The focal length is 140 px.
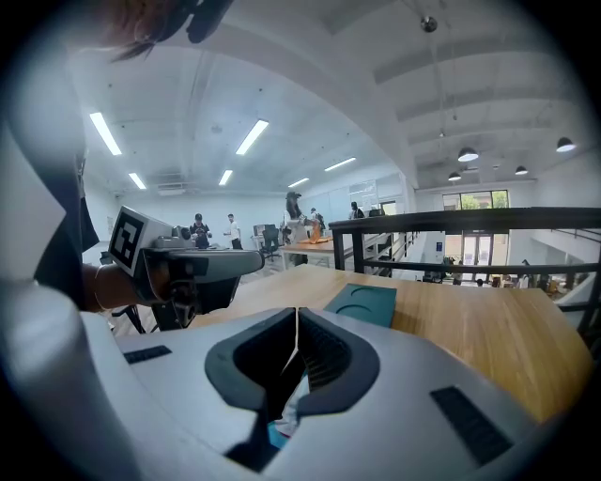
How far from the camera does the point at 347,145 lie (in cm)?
428.6

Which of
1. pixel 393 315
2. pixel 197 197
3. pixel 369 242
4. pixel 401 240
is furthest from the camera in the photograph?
pixel 197 197

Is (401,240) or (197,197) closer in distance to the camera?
(401,240)

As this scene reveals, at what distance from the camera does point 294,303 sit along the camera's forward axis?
0.471 meters

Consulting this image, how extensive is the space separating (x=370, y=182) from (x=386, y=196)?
0.788 m

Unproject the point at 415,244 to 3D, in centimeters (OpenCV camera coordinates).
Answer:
(340.6, 16.6, 353.7)

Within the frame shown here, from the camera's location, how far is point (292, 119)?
9.226 ft

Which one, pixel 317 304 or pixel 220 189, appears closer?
pixel 317 304

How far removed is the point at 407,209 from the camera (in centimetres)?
402.6

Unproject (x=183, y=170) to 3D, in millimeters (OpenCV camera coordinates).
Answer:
(-3656, -2147, 3436)

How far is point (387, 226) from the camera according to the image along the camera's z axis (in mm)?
611

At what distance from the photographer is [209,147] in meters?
2.930

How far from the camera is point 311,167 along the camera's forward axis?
5.309 m

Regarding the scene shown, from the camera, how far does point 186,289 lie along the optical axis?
0.480 ft

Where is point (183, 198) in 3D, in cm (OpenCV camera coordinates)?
(-420.2, -145.5, 415.2)

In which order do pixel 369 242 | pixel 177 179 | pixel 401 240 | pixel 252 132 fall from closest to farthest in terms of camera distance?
pixel 369 242
pixel 252 132
pixel 401 240
pixel 177 179

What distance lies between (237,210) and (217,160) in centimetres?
214.6

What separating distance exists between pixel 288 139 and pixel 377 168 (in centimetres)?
323.4

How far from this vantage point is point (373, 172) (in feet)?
14.927

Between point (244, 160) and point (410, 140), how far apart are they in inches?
203.85

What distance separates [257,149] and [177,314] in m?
4.630

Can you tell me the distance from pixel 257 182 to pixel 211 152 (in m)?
2.440

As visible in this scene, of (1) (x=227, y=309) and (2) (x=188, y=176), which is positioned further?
(2) (x=188, y=176)
